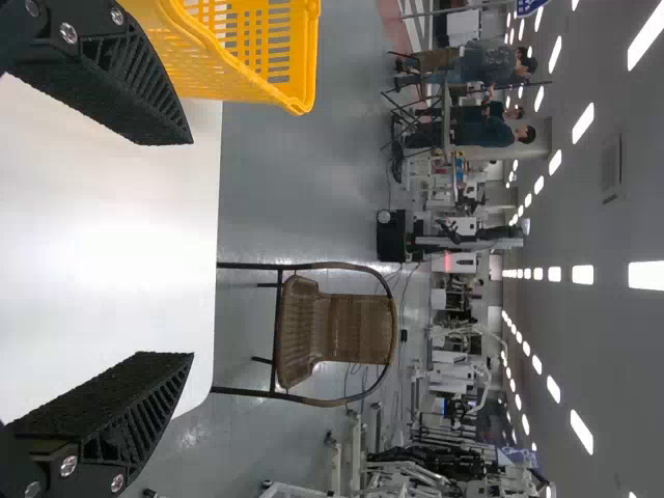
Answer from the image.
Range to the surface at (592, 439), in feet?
17.2 feet, roughly.

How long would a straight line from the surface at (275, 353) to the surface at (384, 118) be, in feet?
That's roughly 13.0 feet.

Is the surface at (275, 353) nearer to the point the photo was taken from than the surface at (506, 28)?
yes

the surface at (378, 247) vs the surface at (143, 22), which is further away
The surface at (378, 247), by depth.

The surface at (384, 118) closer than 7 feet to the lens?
no

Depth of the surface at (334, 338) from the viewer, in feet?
The depth is 6.1 feet.

